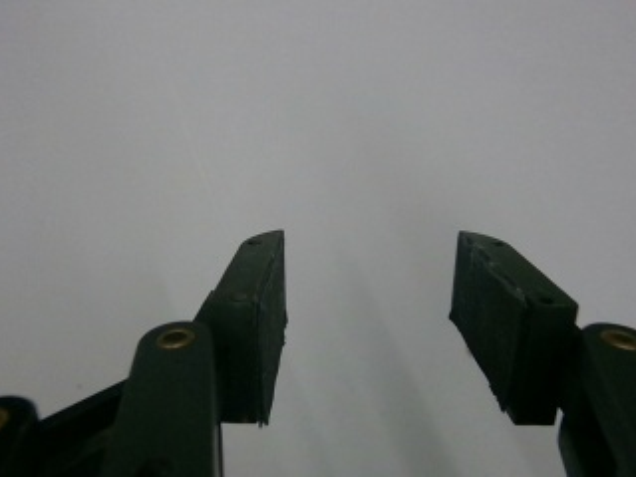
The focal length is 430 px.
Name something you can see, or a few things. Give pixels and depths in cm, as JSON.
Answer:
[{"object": "white desk", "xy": [360, 120], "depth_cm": 24.3}]

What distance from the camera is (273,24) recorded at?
0.269 m

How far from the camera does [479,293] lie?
8.8cm

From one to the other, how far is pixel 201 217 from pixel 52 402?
4.04 inches

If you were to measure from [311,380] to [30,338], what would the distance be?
127 mm

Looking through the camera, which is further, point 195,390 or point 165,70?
point 165,70

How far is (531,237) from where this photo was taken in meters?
0.218

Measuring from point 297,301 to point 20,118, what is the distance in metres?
0.183

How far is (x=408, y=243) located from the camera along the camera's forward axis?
0.708ft

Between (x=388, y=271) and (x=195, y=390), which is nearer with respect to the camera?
(x=195, y=390)

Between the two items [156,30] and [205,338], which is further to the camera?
[156,30]

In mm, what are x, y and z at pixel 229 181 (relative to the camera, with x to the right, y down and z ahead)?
(-46, -30, 227)

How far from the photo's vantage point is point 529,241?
0.712 feet

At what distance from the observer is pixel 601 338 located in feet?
0.217

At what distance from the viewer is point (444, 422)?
0.185 m

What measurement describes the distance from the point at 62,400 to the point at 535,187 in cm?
25.0

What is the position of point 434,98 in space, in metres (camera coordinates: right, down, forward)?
(0.068, -0.082, 0.250)

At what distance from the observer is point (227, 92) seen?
249 millimetres
